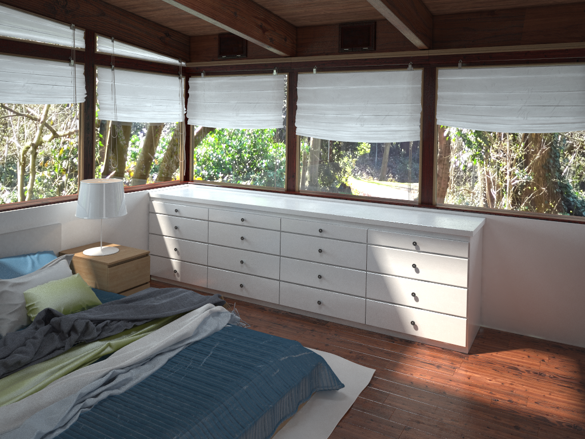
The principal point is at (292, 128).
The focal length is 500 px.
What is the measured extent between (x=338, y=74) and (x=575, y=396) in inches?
118

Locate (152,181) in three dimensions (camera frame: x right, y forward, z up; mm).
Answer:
(-1469, 5222, -550)

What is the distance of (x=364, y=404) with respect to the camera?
9.41 ft

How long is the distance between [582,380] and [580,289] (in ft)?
2.30

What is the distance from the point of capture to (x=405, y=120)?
14.2ft

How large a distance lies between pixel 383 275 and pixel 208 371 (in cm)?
164

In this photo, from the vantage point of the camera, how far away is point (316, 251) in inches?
160

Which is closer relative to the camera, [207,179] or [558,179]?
[558,179]

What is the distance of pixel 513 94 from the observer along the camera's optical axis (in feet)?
12.9

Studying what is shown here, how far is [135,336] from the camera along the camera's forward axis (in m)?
2.87

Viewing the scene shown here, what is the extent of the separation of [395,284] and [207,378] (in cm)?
171

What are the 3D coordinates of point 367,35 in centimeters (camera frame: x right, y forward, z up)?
(70, 466, 87)

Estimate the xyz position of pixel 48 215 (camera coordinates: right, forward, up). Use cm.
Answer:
(-198, 404, -70)

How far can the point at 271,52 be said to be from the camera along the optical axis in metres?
5.18

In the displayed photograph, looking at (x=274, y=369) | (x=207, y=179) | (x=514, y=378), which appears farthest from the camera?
(x=207, y=179)

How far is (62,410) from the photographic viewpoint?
7.06 ft

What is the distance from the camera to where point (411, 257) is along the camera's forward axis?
12.1 ft

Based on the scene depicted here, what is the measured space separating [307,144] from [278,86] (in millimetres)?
646

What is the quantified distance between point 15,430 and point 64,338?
2.57 ft

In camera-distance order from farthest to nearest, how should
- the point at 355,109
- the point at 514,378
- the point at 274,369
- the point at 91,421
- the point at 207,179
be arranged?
the point at 207,179 > the point at 355,109 > the point at 514,378 > the point at 274,369 > the point at 91,421

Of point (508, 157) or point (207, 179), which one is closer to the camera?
point (508, 157)

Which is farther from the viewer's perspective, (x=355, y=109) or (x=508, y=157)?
(x=355, y=109)

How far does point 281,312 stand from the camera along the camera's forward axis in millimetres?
4217
